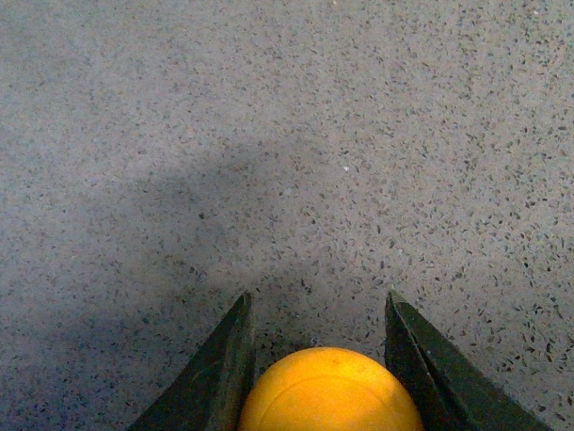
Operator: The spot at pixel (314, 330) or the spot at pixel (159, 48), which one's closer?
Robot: spot at pixel (314, 330)
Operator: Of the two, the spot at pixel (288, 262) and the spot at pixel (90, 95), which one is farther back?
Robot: spot at pixel (90, 95)
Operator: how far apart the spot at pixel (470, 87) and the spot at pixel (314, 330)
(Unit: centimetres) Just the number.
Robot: 14.0
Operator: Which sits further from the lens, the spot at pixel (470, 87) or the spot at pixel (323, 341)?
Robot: spot at pixel (470, 87)
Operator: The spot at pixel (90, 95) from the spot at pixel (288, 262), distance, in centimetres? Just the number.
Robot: 19.5
